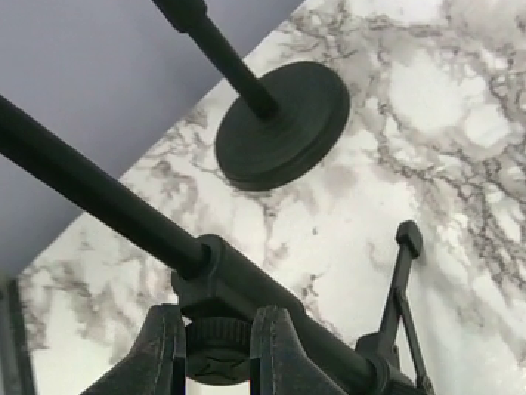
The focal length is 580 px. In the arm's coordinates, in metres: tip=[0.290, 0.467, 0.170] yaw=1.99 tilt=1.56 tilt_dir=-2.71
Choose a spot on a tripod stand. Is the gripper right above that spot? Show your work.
Tripod stand: at (58, 161)
Going straight down, the gripper lands at: (228, 324)
Error right in the image ≈ -0.010 m
Error up in the image ≈ 0.017 m
Image right, in the arm's axes = (cos(yaw), sin(yaw)) = (cos(1.99), sin(1.99)) = (-0.407, 0.913)
Image up, in the arm's axes = (-sin(yaw), cos(yaw)) = (-0.913, -0.407)
Move = error right × image right + error up × image up = -0.010 × (-0.407, 0.913) + 0.017 × (-0.913, -0.407) = (-0.011, -0.016) m
Goal = tip + move = (0.290, 0.467) + (-0.011, -0.016) = (0.279, 0.451) m
Length of the move = √((-0.011)² + (-0.016)²) = 0.019 m
Lined up (within 0.02 m)? 0.019 < 0.02, so yes
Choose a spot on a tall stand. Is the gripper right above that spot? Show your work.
Tall stand: at (281, 125)
Going straight down, the gripper lands at: (228, 324)
Error right in the image ≈ -0.044 m (measured parallel to the ground, though from here the point appears right of the landing spot)
Error up in the image ≈ 0.244 m
Image right, in the arm's axes = (cos(yaw), sin(yaw)) = (cos(1.99), sin(1.99)) = (-0.407, 0.913)
Image up, in the arm's axes = (-sin(yaw), cos(yaw)) = (-0.913, -0.407)
Move = error right × image right + error up × image up = -0.044 × (-0.407, 0.913) + 0.244 × (-0.913, -0.407) = (-0.205, -0.139) m
Goal = tip + move = (0.290, 0.467) + (-0.205, -0.139) = (0.085, 0.328) m
Length of the move = √((-0.205)² + (-0.139)²) = 0.248 m
Lined up (within 0.02 m)? 0.248 ≥ 0.02, so no
